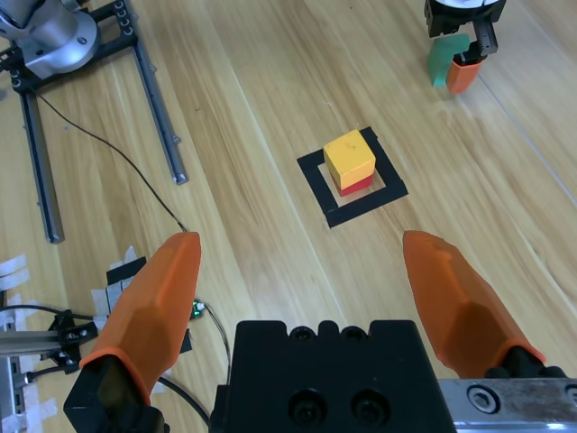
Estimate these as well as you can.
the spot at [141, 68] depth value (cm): 52.0
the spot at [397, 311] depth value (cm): 38.4
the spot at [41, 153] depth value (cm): 50.7
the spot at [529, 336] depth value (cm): 35.8
